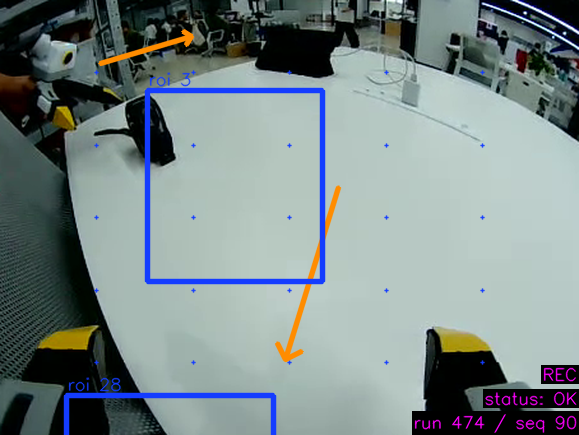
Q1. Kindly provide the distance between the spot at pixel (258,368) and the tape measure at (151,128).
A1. 12.5 inches

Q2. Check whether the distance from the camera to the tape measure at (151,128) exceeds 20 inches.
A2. No

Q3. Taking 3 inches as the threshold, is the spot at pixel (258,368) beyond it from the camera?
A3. Yes

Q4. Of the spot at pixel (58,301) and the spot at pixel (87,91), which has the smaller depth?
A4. The spot at pixel (58,301)

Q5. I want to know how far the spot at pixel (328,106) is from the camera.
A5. 19.2 inches

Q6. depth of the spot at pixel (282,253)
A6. 9.3 inches

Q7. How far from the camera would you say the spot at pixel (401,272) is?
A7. 8.7 inches

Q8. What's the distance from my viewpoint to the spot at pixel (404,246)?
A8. 9.5 inches

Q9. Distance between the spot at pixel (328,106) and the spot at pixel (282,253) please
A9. 14.1 inches

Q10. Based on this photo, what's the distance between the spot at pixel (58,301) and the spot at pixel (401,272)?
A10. 12.2 inches

